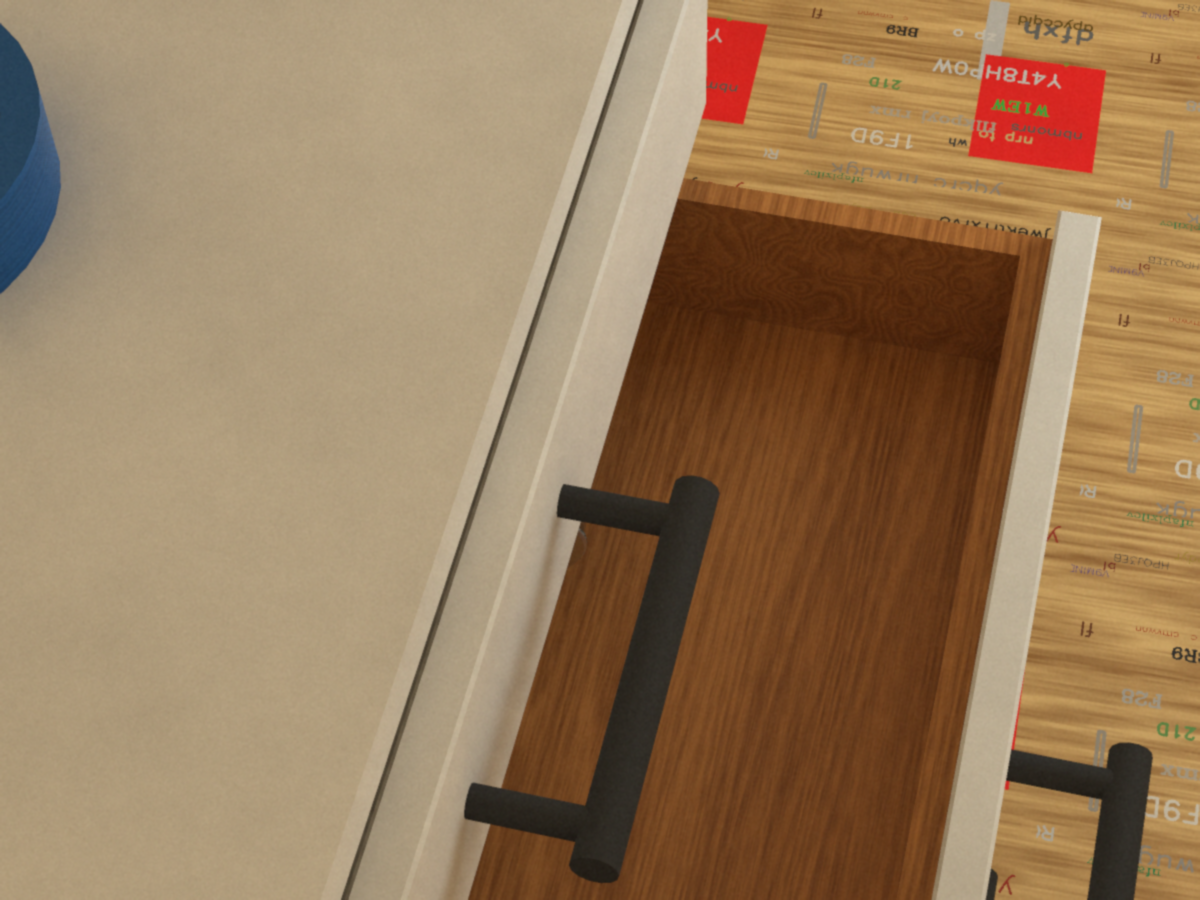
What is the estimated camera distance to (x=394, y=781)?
516mm

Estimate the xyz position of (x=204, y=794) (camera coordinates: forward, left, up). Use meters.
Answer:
(0.496, 0.077, -0.067)

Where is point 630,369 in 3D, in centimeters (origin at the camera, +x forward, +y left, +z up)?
(75.3, -0.9, 2.4)

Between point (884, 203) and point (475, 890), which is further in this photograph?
point (884, 203)

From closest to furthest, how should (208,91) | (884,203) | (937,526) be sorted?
(208,91) < (937,526) < (884,203)

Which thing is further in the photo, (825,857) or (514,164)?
(825,857)

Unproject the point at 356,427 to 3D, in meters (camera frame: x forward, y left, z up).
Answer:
(0.547, 0.052, 0.005)

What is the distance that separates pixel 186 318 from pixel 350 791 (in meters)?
0.126

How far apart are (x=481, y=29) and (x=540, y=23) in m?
0.014

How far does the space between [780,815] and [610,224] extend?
16.8 cm

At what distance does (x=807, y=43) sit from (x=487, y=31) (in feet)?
1.948

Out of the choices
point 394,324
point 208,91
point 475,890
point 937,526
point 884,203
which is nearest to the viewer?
point 394,324

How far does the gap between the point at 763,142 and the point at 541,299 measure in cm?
56.7

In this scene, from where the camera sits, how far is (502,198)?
0.584 meters

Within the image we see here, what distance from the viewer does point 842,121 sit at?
116.0 centimetres

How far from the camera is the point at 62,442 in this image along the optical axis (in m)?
0.547

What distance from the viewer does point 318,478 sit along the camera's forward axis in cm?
53.9

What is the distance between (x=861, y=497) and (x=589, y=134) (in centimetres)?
16.4

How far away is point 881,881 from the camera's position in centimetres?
65.4

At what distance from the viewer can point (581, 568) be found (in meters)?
0.713

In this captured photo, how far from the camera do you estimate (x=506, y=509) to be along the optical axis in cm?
55.4

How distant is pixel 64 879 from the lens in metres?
0.486

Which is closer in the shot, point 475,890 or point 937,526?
point 475,890
